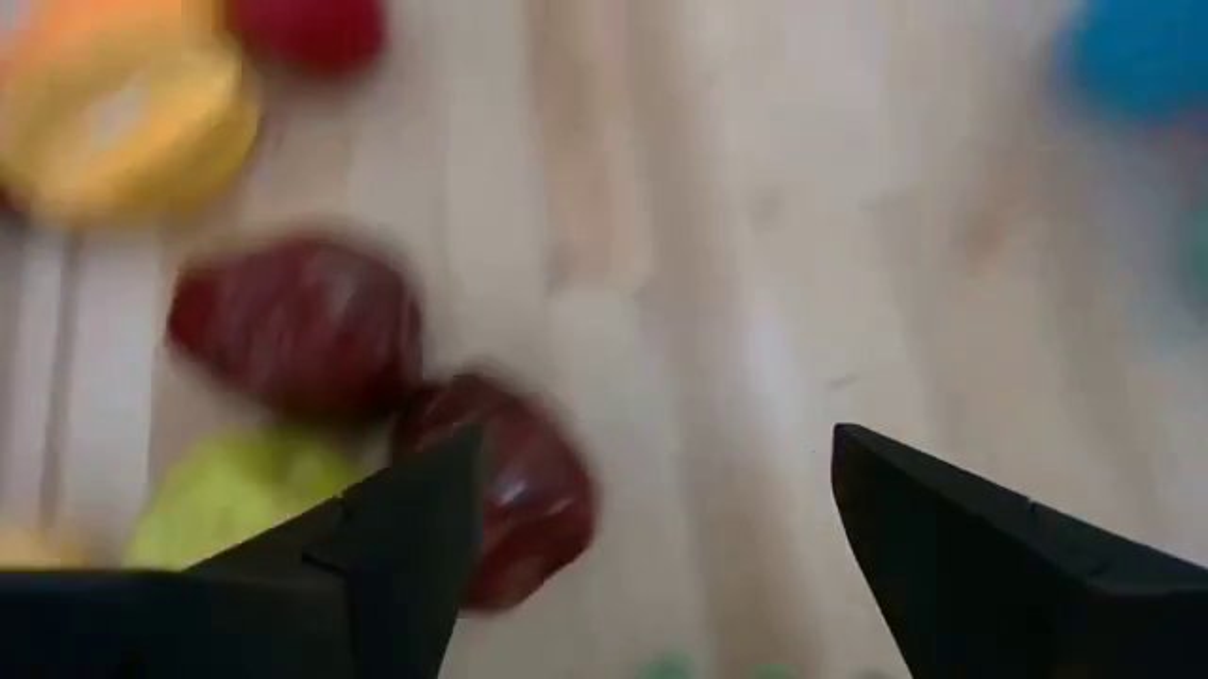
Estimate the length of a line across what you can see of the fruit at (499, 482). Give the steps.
Actual size ≈ 7.5 cm
Endpoints: (449, 379), (546, 579)
Size in the image = √((546 − 449)² + (579 − 379)²) = 222 px
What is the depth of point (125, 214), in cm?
25.9
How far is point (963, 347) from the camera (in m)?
0.27
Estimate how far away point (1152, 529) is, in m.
0.25
